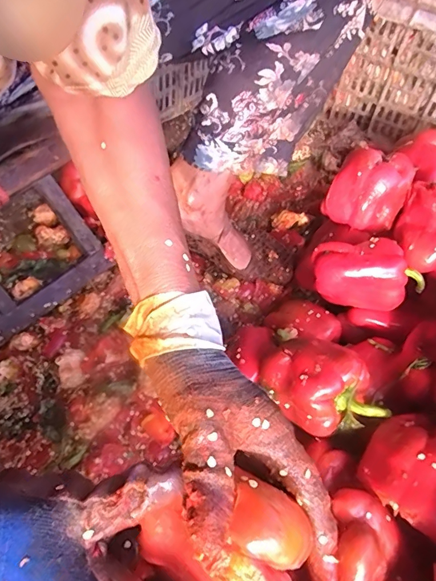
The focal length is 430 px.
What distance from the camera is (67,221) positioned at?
58.8cm

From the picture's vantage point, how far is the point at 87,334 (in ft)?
1.732

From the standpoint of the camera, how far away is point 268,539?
0.207 metres

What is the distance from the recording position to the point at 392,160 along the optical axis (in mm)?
519

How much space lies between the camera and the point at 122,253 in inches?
11.40

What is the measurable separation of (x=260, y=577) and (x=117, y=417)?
287 millimetres

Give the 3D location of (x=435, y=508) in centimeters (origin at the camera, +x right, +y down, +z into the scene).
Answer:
(16.7, 16.8, 33.1)

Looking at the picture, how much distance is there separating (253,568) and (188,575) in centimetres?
4.3

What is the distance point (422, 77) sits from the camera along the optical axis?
2.445 feet

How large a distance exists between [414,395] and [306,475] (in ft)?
0.750

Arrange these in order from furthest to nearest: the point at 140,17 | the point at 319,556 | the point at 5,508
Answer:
the point at 319,556 → the point at 140,17 → the point at 5,508

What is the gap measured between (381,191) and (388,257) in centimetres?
8.5

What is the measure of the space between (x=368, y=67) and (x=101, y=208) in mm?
698

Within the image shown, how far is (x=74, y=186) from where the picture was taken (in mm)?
596

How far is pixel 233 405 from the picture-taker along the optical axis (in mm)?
238

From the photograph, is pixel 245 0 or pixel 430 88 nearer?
pixel 245 0

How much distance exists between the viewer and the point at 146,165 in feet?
0.955

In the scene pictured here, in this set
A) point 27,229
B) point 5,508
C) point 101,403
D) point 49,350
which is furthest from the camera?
point 27,229

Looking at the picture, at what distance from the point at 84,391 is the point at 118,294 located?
156 millimetres

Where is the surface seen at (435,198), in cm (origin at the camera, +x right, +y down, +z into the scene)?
(24.5, -10.4, 48.3)

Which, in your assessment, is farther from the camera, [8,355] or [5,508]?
[8,355]

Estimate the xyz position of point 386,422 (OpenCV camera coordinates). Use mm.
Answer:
(159, 124, 404)
